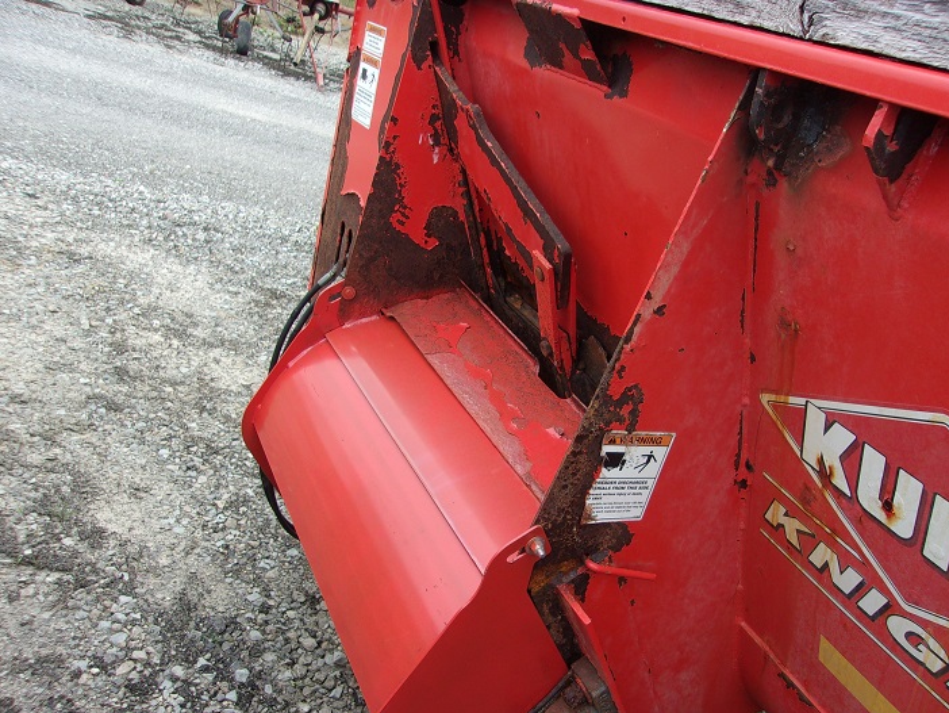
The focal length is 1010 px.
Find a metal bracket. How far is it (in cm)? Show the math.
Location: (517, 229)
Opposite edges: (438, 64), (568, 394)
Apparent span = √((568 − 438)² + (394 − 64)²) = 355 px
True span ≈ 51.7 cm
Depth = focal length × true span ÷ apparent span = 1010 × 51.7 ÷ 355 = 147.1 cm
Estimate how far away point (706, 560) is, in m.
1.243
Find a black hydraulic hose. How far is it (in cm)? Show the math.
Location: (276, 356)
Opposite edges: (281, 526), (338, 261)
Apparent span = √((338 − 281)² + (526 − 261)²) = 271 px
True span ≈ 47.9 cm
Depth = focal length × true span ÷ apparent span = 1010 × 47.9 ÷ 271 = 178.5 cm
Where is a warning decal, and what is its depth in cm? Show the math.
Location: (368, 73)
Opposite edges: (361, 125), (375, 23)
Apparent span = √((375 − 361)² + (125 − 23)²) = 103 px
True span ≈ 17.9 cm
Depth = focal length × true span ÷ apparent span = 1010 × 17.9 ÷ 103 = 175.5 cm
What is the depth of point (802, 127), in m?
0.992
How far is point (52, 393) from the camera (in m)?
2.251
